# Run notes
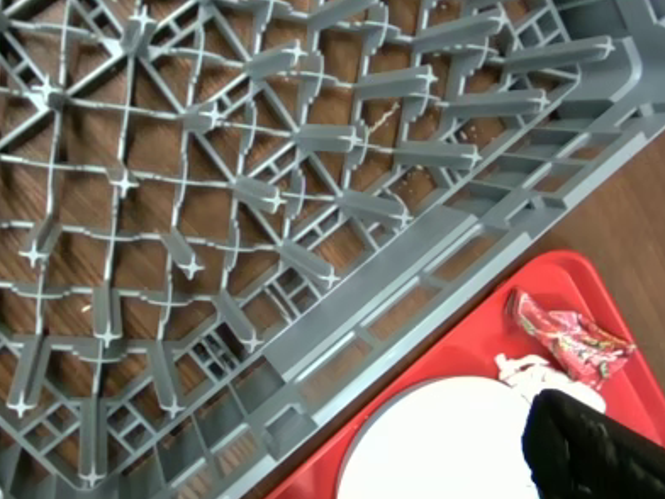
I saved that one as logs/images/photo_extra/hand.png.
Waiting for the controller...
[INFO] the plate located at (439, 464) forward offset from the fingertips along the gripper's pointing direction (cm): 24.1
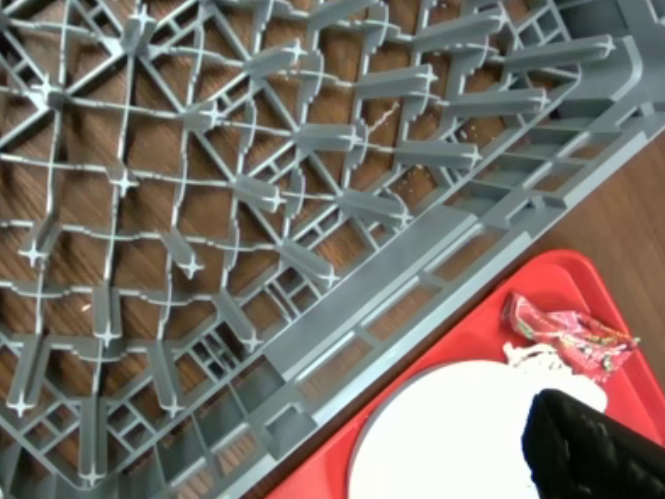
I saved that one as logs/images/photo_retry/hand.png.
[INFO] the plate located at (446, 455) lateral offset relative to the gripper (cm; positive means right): +15.6
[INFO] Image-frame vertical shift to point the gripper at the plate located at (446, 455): down
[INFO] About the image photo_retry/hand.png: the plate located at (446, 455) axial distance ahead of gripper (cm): 24.4
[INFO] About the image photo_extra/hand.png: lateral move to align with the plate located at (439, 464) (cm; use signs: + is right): +15.0
